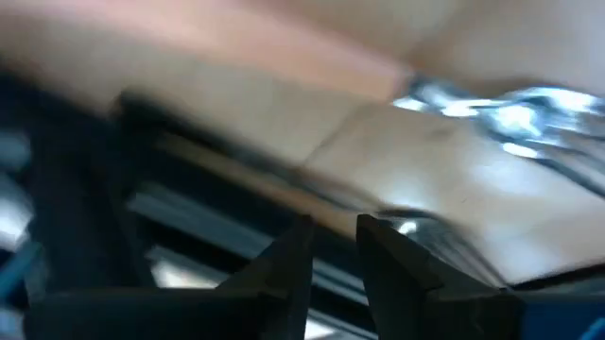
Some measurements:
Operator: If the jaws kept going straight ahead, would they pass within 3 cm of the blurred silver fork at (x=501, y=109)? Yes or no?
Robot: no
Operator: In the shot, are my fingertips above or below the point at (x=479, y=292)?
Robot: above
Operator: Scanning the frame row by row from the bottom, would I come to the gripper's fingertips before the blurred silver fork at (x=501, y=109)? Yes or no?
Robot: yes
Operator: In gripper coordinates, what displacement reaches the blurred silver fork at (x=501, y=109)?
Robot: 6.0 cm to the right, then 4.0 cm up, then 1.3 cm forward
